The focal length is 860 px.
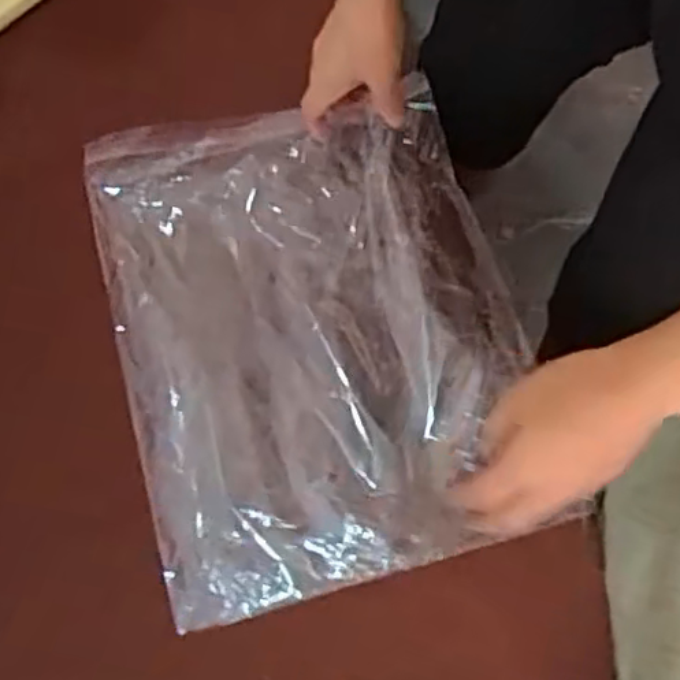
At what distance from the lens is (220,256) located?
666mm

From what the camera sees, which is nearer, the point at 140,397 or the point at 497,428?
the point at 497,428

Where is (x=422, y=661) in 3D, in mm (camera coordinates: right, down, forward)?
(56, 222, 596)

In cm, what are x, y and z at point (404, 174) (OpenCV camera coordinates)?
(5.2, -13.5, 69.9)

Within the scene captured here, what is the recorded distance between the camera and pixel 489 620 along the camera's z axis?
0.607 metres

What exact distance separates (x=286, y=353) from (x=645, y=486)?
0.888 ft

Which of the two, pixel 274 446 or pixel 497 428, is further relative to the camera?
pixel 274 446

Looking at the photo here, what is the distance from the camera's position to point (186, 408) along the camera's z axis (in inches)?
25.18

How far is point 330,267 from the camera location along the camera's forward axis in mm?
680

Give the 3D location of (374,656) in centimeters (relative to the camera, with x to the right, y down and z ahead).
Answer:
(2.3, 21.9, 59.7)

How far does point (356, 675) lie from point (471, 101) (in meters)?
0.459

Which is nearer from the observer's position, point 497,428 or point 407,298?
point 497,428

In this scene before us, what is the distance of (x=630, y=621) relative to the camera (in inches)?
22.67

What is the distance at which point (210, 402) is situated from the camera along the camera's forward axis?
642 millimetres

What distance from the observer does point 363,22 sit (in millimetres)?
565

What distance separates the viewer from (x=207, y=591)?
2.018 ft

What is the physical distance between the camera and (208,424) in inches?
25.12

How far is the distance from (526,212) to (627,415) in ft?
2.882

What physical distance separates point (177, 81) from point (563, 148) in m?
0.601

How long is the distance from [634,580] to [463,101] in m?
0.399

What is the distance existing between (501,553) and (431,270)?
0.218m
